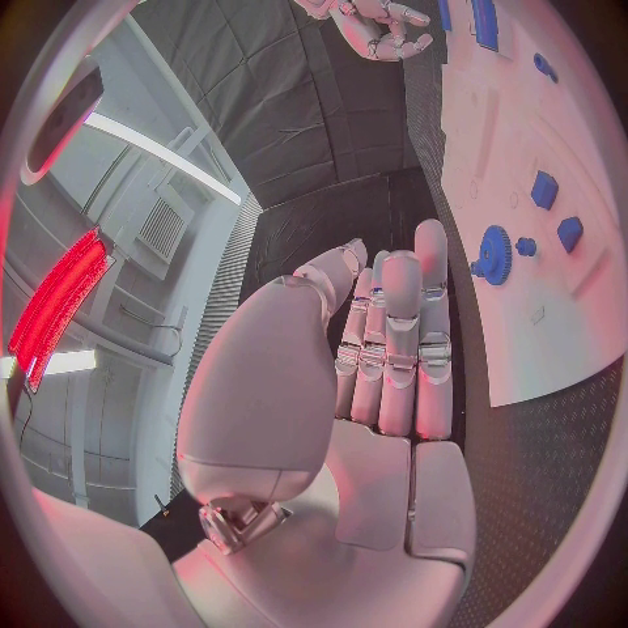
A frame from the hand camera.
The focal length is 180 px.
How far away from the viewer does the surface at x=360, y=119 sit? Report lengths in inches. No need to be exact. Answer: 35
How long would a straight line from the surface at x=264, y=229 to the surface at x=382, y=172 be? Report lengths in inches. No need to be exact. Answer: 36
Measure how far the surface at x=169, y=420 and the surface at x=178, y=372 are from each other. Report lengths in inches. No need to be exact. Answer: 15
